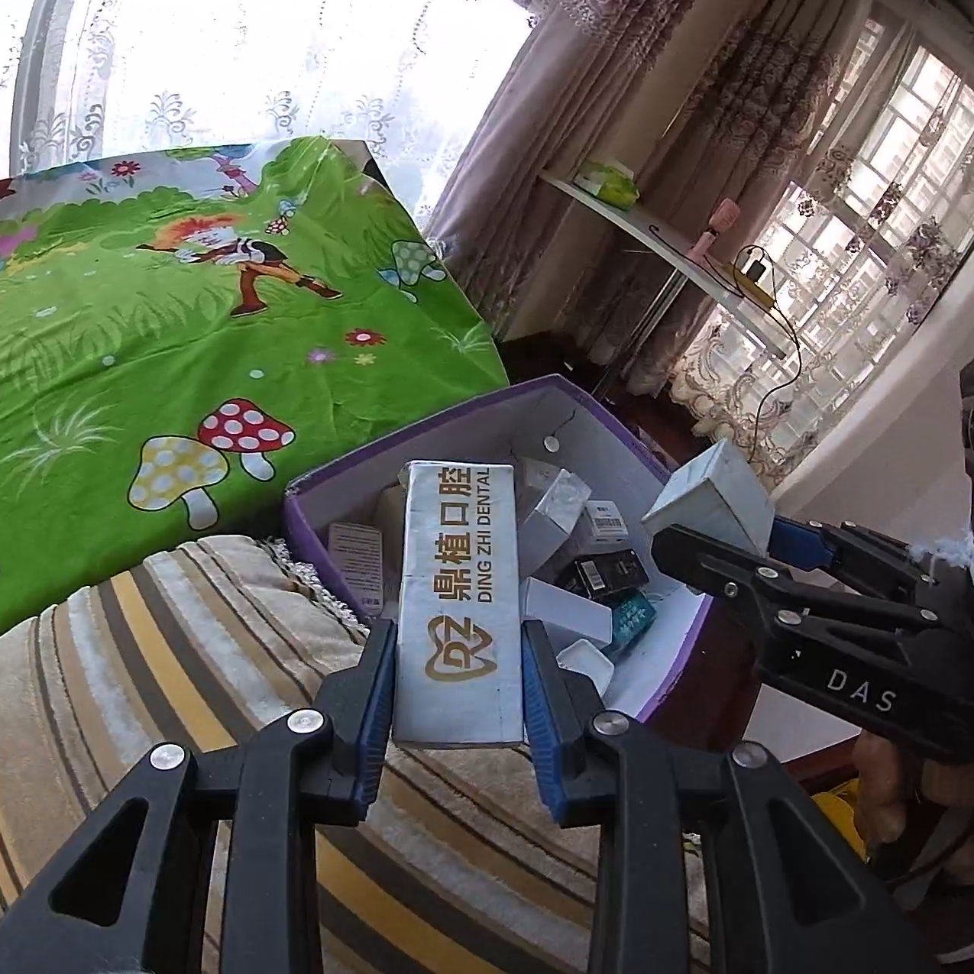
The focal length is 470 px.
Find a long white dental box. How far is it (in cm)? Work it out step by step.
Location: (460, 593)
Edges: (399, 603), (520, 603)
Apparent size = 520 - 399 = 121 px
Actual size ≈ 3.0 cm
Distance = focal length * actual size / apparent size = 470 * 3.0 / 121 = 11.7 cm
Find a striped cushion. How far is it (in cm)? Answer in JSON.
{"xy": [105, 669], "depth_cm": 12.2}
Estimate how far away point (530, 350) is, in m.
1.684
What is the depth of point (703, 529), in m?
0.148
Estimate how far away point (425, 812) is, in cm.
11.1
